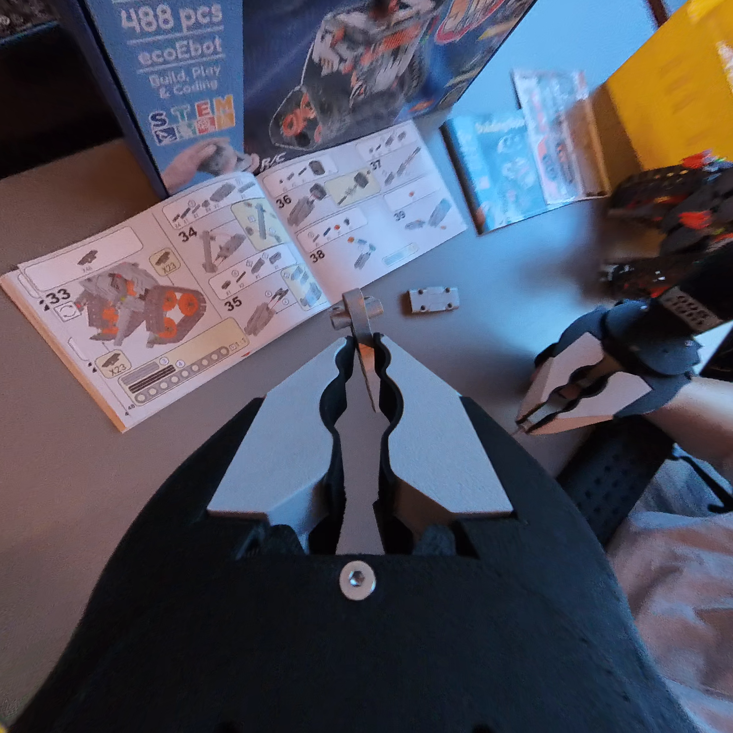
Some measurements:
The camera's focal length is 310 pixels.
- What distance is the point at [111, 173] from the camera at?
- 226 mm
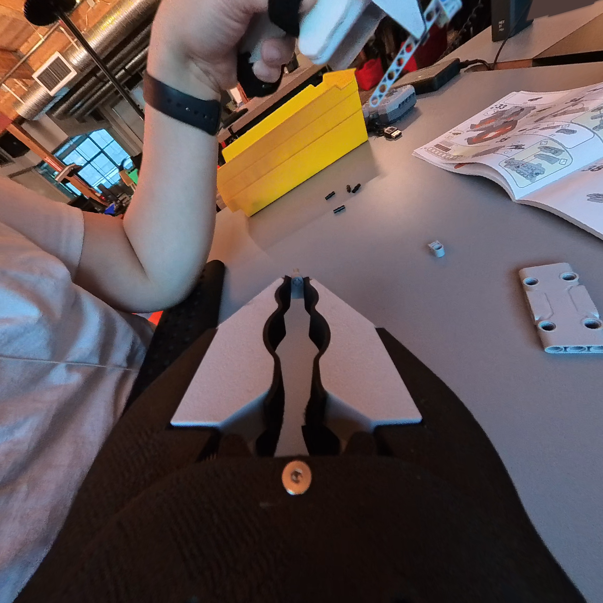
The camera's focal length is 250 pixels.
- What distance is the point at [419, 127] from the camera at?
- 382 mm
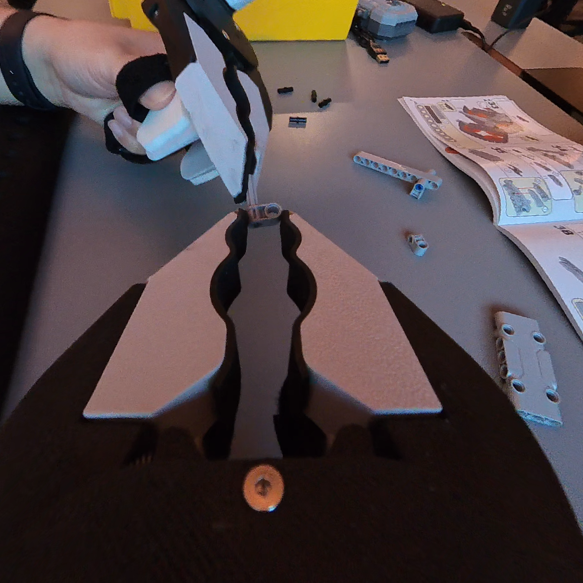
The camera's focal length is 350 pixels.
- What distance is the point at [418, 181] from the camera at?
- 262 mm
